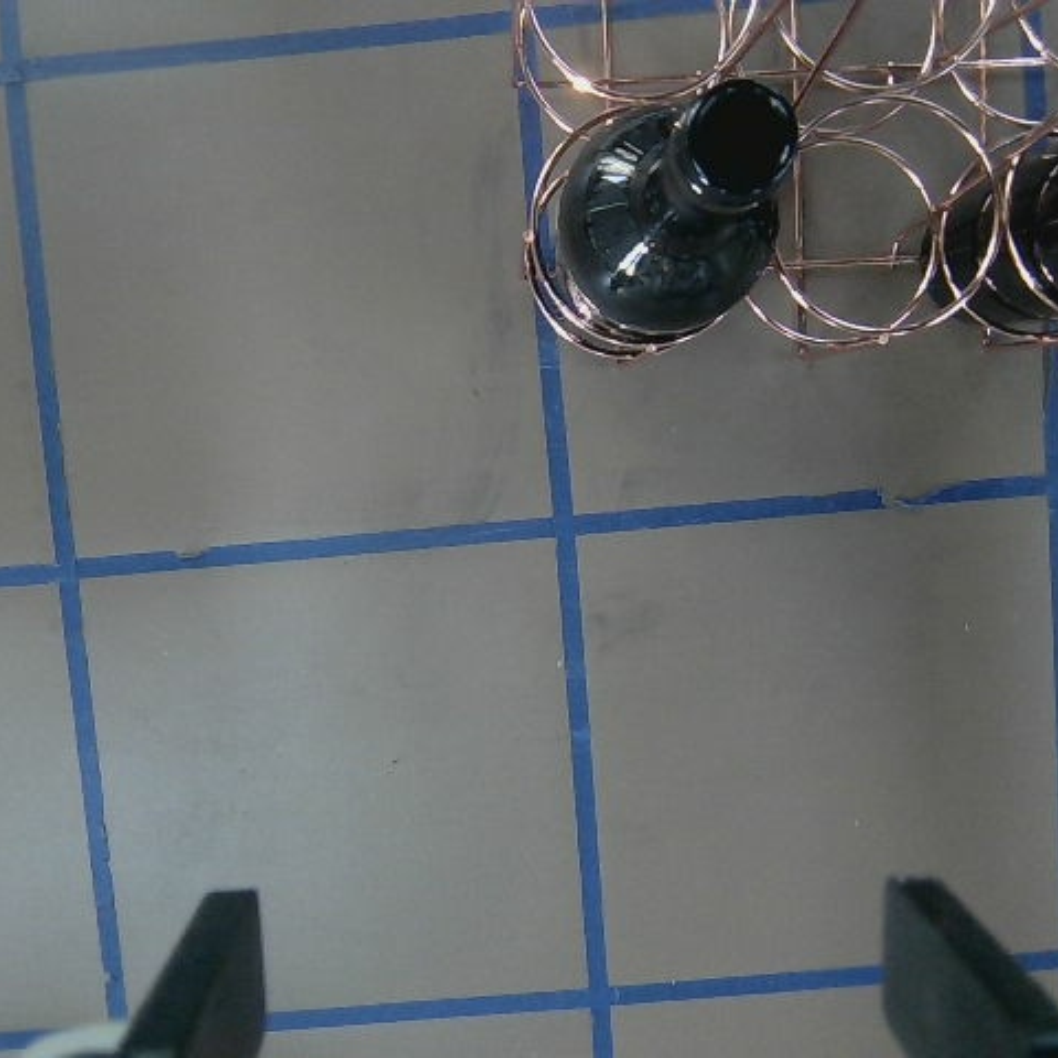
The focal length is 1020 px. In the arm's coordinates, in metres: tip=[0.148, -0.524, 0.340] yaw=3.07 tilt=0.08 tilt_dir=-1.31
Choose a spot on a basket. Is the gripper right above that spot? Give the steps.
Basket: pixel (840, 245)
Spot straight below the gripper: (534, 633)
Error right in the image ≈ 0.146 m
Error up in the image ≈ 0.183 m
Image right, in the arm's axes = (cos(yaw), sin(yaw)) = (cos(3.07), sin(3.07)) = (-0.997, 0.072)
Image up, in the arm's axes = (-sin(yaw), cos(yaw)) = (-0.072, -0.997)
Move = error right × image right + error up × image up = 0.146 × (-0.997, 0.072) + 0.183 × (-0.072, -0.997) = (-0.159, -0.172) m
Target = tip + move = (0.148, -0.524) + (-0.159, -0.172) = (-0.011, -0.696) m
Length of the move = √((-0.159)² + (-0.172)²) = 0.234 m
Lined up (within 0.02 m)? 0.234 ≥ 0.02, so no
